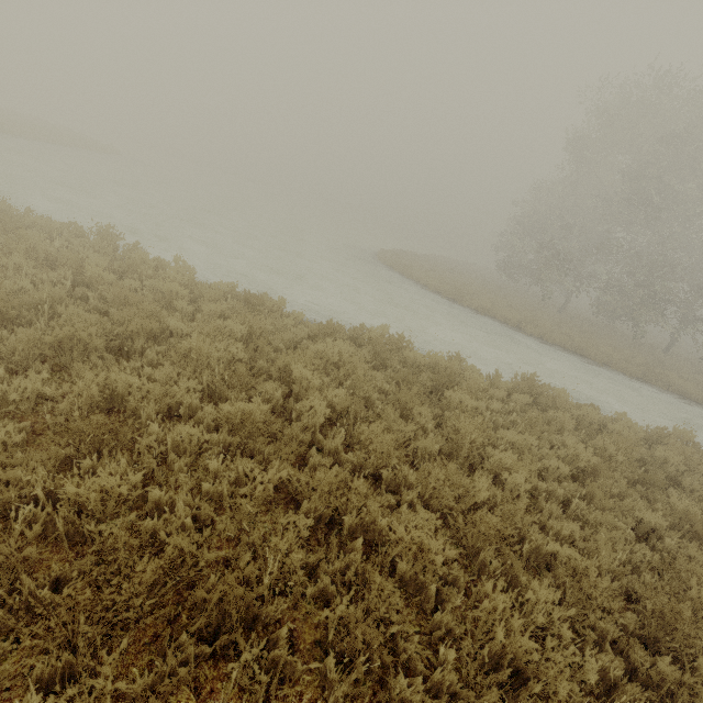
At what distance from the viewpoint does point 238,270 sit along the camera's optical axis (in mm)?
13156

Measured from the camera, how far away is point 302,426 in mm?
5207

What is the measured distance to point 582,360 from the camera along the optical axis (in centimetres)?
1686

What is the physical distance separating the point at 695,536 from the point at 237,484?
273 inches

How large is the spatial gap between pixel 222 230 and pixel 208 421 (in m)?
17.1

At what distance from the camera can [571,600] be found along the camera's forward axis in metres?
3.79

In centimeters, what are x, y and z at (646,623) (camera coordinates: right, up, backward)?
(323, -298, -385)

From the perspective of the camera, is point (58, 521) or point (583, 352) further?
point (583, 352)

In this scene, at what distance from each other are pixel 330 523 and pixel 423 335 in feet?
31.6

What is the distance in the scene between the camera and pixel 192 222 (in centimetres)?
1862

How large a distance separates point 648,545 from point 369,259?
21802 millimetres

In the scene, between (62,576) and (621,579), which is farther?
(621,579)

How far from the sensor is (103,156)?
3048 centimetres

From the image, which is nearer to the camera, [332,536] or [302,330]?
[332,536]

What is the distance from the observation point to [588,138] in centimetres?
2481

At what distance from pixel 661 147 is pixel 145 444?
2998 centimetres

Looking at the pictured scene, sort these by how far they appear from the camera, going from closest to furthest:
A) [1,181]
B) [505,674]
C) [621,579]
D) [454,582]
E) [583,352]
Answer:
1. [505,674]
2. [454,582]
3. [621,579]
4. [1,181]
5. [583,352]

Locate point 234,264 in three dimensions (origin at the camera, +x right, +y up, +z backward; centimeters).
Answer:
(-463, 346, -1391)

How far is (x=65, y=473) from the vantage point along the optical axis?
3.62 m

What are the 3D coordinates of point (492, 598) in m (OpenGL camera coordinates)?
(1.31, -2.29, -3.26)

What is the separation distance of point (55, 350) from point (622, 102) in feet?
107

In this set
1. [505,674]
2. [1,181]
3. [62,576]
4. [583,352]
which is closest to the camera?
[62,576]

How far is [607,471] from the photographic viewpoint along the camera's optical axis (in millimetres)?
6312
